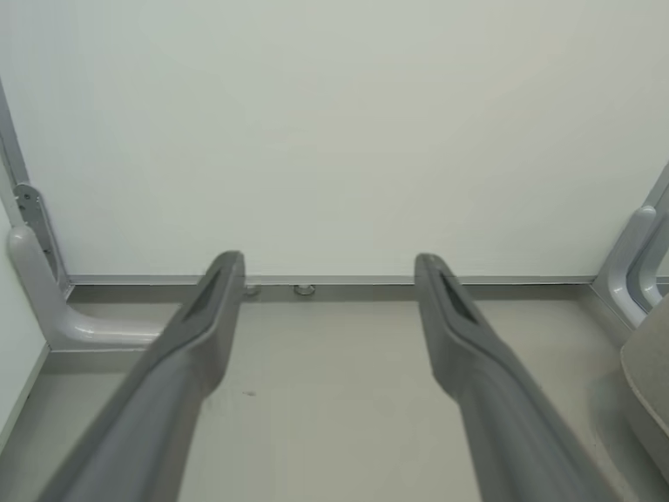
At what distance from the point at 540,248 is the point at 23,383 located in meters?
0.796

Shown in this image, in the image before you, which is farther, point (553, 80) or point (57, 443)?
point (553, 80)

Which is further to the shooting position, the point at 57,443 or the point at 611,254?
the point at 611,254

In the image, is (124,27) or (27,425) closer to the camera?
(124,27)

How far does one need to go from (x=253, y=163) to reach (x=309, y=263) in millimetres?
200

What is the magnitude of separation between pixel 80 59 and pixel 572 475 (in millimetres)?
575

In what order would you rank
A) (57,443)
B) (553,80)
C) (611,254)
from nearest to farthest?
(57,443) < (553,80) < (611,254)

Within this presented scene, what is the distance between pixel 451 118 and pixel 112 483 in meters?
0.601

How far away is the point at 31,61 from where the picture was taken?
1.485 feet

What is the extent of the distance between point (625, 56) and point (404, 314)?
20.18 inches

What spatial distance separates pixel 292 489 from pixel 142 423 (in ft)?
1.736

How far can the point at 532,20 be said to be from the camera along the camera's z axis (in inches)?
20.45

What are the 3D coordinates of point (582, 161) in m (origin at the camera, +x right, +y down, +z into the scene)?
(0.383, -0.139, 0.658)

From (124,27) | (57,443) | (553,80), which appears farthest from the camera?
(553,80)

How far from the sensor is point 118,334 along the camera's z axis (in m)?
0.552

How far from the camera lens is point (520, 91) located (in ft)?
1.883

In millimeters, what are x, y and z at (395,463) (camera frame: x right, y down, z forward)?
(80, 280, 563)

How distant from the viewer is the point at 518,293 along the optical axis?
87.5 cm

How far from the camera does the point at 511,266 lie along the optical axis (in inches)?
30.39

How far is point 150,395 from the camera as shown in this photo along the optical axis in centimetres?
6.6

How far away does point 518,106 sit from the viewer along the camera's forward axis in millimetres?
586

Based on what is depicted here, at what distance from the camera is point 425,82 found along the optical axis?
54.5 cm

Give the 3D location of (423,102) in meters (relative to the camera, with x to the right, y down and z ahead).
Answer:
(0.119, -0.198, 0.561)
